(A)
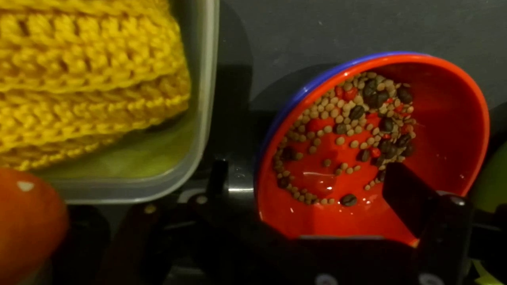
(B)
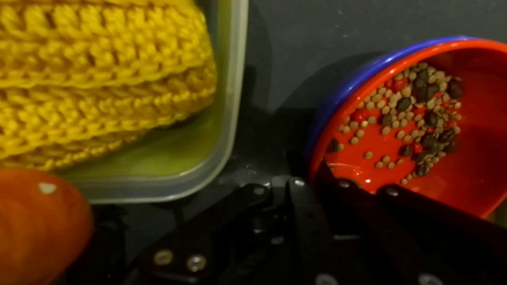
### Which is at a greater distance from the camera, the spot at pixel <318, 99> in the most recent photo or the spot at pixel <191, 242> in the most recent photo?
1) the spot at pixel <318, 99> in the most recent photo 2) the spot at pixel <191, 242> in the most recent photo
1

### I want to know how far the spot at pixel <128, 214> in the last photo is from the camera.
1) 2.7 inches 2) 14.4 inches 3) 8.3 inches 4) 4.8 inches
3

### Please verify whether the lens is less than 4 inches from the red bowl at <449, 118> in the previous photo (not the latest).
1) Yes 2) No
2

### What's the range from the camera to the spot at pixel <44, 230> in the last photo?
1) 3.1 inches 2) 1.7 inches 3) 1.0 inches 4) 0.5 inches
1

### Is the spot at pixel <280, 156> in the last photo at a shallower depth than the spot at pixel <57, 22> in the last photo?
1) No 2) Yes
1

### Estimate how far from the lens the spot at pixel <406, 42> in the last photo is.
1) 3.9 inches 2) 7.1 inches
2

